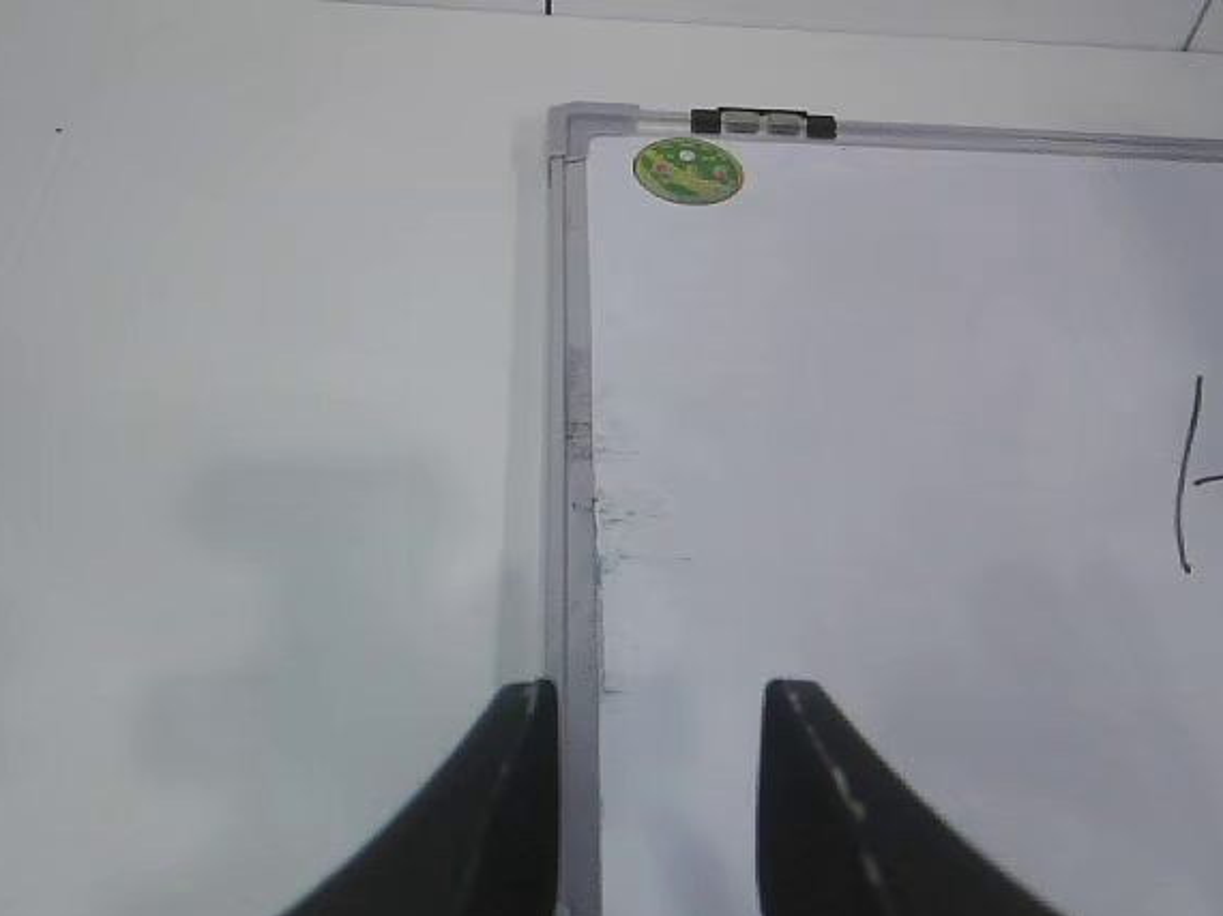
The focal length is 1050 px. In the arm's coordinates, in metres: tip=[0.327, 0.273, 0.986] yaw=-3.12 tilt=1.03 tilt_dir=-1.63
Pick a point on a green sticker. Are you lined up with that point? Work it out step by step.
Green sticker: at (679, 170)
Going straight down, the gripper lands: below the image
Gap right in the image ≈ 0.043 m
Gap up in the image ≈ 0.394 m
Image right, in the arm's axes = (cos(yaw), sin(yaw)) = (cos(-3.12), sin(-3.12)) = (-1.000, -0.022)
Image up, in the arm's axes = (-sin(yaw), cos(yaw)) = (0.022, -1.000)
Move = gap right × image right + gap up × image up = 0.043 × (-1.000, -0.022) + 0.394 × (0.022, -1.000) = (-0.034, -0.395) m
Target = tip + move = (0.327, 0.273) + (-0.034, -0.395) = (0.293, -0.122) m
Distance to move = √((-0.034)² + (-0.395)²) = 0.396 m
Lined up (within 0.02 m)? 0.396 ≥ 0.02, so no
